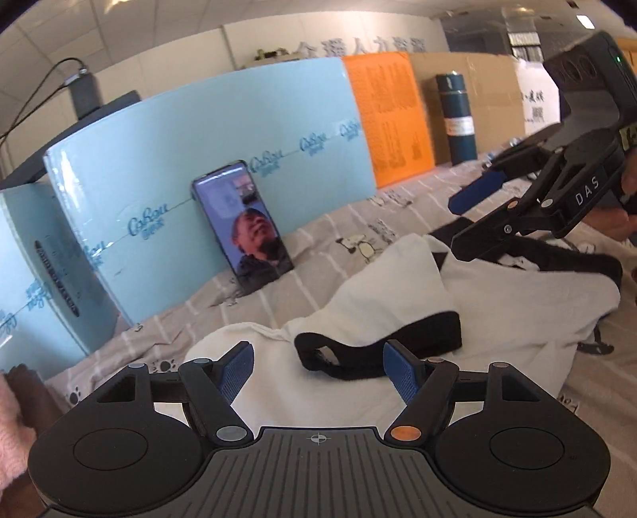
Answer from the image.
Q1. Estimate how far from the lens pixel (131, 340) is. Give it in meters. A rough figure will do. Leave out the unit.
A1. 0.29

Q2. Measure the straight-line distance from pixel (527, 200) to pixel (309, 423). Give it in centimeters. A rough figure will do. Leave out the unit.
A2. 19

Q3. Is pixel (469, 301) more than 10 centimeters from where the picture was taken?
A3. Yes

